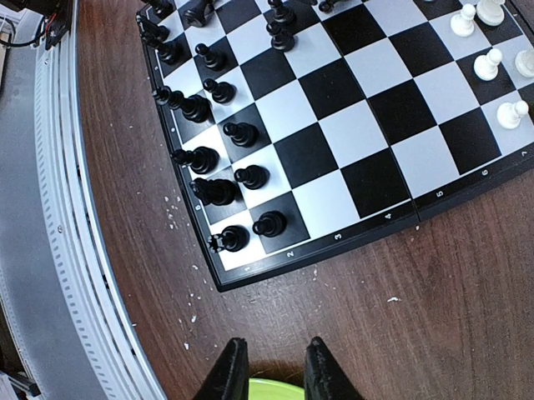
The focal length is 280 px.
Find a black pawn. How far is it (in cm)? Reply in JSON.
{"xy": [253, 177], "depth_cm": 17.3}
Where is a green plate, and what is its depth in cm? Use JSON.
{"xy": [262, 389], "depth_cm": 19.0}
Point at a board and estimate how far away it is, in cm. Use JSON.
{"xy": [382, 135], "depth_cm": 15.2}
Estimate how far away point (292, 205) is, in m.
0.171
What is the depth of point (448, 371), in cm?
14.9
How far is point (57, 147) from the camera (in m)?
0.296
